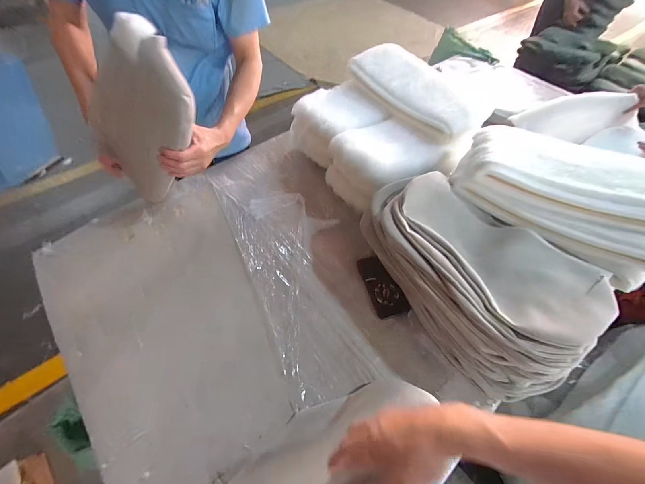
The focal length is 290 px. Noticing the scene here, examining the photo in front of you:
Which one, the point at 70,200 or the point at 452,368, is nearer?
the point at 452,368

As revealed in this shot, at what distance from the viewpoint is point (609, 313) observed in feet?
1.689

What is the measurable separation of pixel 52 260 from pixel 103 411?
450 mm

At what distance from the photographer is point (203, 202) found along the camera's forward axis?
0.880 meters

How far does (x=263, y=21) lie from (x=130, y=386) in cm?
90.8

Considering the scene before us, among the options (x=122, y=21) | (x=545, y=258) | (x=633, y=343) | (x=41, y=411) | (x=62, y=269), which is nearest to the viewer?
(x=122, y=21)

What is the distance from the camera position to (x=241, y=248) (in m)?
0.786

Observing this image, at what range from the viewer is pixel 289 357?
63.7cm

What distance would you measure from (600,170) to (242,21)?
92.5cm

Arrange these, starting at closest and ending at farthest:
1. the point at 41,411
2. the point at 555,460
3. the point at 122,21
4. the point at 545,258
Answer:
the point at 555,460 < the point at 122,21 < the point at 545,258 < the point at 41,411

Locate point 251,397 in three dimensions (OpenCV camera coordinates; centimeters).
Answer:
(-14.3, 31.6, 59.5)

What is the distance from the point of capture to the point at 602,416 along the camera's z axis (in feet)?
2.661

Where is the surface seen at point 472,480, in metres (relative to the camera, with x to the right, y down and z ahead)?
(0.564, 0.901, 1.104)

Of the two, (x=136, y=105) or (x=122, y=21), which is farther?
(x=136, y=105)

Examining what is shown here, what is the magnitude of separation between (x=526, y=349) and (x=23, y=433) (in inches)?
68.99

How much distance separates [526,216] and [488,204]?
84 mm

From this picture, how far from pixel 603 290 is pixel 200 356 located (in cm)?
80.7

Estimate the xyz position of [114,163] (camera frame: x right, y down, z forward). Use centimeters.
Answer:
(-56.8, -21.4, 79.9)

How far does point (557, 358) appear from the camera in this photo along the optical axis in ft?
1.616

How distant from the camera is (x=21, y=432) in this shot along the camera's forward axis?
115.5 cm

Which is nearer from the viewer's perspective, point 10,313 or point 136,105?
point 136,105

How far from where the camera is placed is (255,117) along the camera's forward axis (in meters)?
2.527

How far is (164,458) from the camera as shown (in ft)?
1.758
